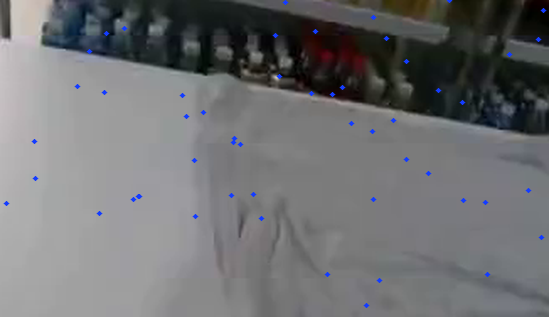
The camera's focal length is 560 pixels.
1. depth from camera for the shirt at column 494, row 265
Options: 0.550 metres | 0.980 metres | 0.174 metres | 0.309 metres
0.309 metres
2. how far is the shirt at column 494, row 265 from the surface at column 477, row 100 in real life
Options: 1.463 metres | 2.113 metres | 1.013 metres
1.013 metres
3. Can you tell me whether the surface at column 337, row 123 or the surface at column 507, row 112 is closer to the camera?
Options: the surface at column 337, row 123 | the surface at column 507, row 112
the surface at column 337, row 123
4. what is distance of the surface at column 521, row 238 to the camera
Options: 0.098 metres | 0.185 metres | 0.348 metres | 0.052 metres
0.348 metres
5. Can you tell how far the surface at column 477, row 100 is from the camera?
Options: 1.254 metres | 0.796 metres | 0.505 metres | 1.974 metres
1.254 metres
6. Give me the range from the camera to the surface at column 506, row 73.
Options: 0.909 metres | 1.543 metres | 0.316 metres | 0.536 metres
1.543 metres
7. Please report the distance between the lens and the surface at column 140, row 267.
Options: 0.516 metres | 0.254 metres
0.254 metres
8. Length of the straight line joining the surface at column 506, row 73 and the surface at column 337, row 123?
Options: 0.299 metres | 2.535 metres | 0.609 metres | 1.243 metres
1.243 metres
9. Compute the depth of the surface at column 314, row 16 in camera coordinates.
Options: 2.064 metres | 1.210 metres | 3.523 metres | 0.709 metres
1.210 metres
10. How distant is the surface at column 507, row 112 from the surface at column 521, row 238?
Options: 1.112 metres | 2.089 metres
1.112 metres
